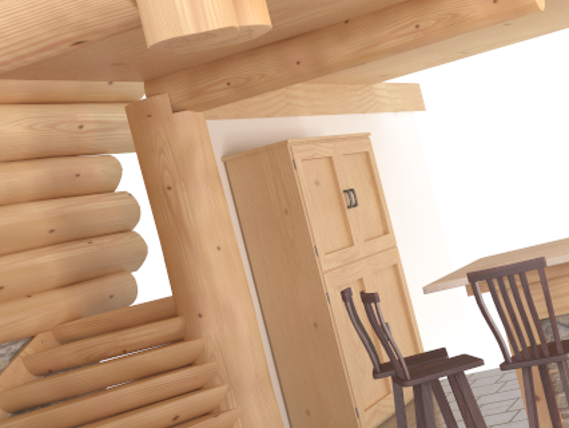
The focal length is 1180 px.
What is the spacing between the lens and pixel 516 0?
7.69m

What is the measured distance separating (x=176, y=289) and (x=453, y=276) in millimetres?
3020

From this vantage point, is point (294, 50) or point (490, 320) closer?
point (490, 320)

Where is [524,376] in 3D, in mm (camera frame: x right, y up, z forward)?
(1143, -778, 5602)

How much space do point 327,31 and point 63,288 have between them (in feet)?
9.81

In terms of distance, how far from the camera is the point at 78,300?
9502 millimetres

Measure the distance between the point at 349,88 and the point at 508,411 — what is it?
15.5 feet

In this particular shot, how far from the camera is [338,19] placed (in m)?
8.13

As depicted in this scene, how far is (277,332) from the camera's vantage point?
9556 mm

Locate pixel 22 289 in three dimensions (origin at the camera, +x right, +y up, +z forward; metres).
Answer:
(-1.90, -0.55, 9.00)

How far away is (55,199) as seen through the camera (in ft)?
31.8

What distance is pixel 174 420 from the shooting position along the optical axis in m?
8.59

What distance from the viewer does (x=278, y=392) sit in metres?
9.56

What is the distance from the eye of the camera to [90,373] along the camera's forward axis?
28.5 feet

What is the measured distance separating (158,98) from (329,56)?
1.35 m

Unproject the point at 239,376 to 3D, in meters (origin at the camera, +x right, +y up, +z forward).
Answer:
(-0.32, -1.18, 8.81)

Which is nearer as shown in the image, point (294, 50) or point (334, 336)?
point (294, 50)

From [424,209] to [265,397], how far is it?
534 centimetres

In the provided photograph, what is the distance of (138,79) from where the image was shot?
8.73 metres

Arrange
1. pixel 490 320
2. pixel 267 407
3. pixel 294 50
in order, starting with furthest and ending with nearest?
pixel 267 407 → pixel 294 50 → pixel 490 320

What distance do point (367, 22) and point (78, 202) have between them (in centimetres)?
306

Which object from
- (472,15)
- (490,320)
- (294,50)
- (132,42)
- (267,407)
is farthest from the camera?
(267,407)

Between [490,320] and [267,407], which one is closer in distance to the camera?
[490,320]
